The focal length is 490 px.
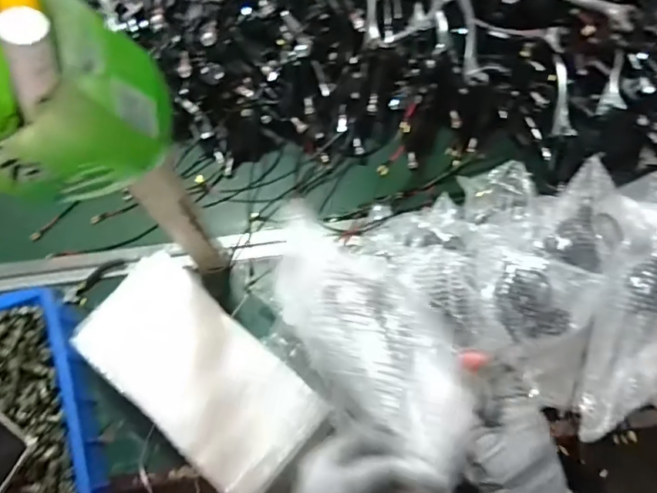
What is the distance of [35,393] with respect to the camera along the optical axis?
0.560m

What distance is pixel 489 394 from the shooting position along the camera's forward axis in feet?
1.283

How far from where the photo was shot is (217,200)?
2.476 feet

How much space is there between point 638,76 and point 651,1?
0.162 metres

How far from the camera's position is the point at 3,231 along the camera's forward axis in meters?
0.793

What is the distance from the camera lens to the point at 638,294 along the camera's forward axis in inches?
20.94

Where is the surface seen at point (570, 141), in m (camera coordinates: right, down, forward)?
(0.355, -0.154, 0.741)

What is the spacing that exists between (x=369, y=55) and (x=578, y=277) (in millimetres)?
433

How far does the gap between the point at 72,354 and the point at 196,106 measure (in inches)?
15.05

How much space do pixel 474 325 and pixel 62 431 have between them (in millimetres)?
482

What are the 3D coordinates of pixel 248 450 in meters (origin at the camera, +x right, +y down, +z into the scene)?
(-0.094, 0.238, 0.561)

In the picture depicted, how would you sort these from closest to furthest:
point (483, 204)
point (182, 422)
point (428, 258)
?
point (428, 258), point (182, 422), point (483, 204)

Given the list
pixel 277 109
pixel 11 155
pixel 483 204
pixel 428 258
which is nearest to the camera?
pixel 11 155

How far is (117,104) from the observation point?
0.745ft

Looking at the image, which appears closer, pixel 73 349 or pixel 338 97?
pixel 73 349

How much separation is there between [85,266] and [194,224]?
299 mm

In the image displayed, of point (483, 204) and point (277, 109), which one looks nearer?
point (483, 204)

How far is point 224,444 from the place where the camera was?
22.27 inches

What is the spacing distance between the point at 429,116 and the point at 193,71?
35.9cm

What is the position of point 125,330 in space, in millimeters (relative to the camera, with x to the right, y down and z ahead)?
(-256, 105, 597)

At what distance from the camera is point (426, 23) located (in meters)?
0.733

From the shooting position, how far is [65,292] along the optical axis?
679 mm
